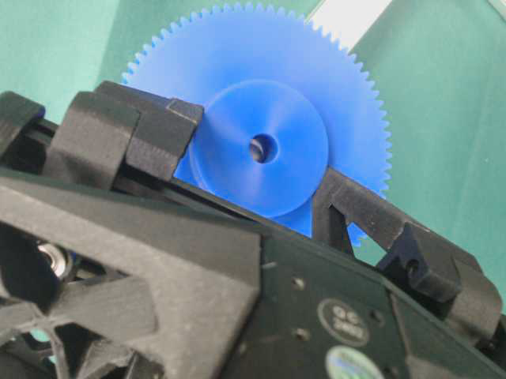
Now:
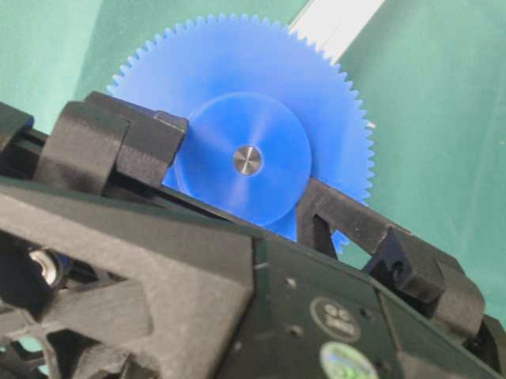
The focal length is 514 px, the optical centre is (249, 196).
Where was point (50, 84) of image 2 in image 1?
[71, 73]
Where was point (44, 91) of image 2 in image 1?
[65, 80]
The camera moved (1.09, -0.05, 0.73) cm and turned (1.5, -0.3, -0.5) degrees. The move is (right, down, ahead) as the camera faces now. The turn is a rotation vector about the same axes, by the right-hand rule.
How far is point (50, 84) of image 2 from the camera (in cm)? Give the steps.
In image 1: (71, 73)
Lens distortion: small
Corrected for the turn = (71, 73) rotated by (-1.5, 0.3, 0.5) degrees = (76, 86)
Disparity in x = 76 − 50 = 26 px
Pixels from centre = 76 − 249 = -173 px
Depth = (focal length × move right − pixels from centre × move ahead) / disparity = (514 × 1.09 − (-173) × 0.73) / 26 = (560.26 − (-126.29)) / 26 = 686.55 / 26 = 26.4 cm
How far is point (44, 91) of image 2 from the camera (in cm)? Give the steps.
In image 1: (65, 80)
Lens distortion: small
Corrected for the turn = (65, 80) rotated by (-1.5, 0.3, 0.5) degrees = (70, 93)
Disparity in x = 70 − 44 = 26 px
Pixels from centre = 70 − 249 = -179 px
Depth = (focal length × move right − pixels from centre × move ahead) / disparity = (514 × 1.09 − (-179) × 0.73) / 26 = (560.26 − (-130.67)) / 26 = 690.93 / 26 = 26.6 cm
